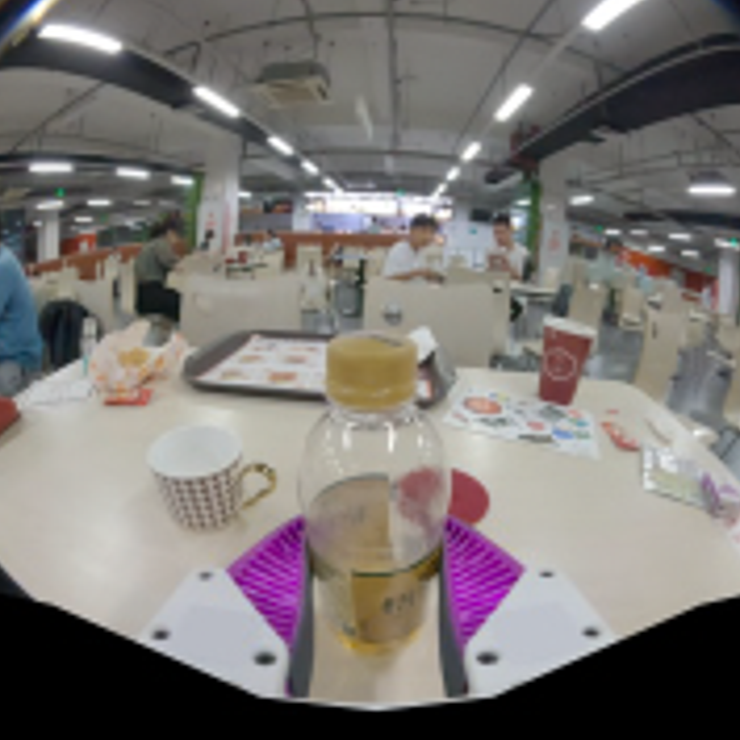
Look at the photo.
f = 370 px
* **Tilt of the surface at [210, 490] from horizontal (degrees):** 86
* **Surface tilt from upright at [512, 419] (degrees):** 87
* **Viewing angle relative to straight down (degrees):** 70
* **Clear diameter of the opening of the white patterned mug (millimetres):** 75
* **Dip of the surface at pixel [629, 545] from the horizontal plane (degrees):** 0
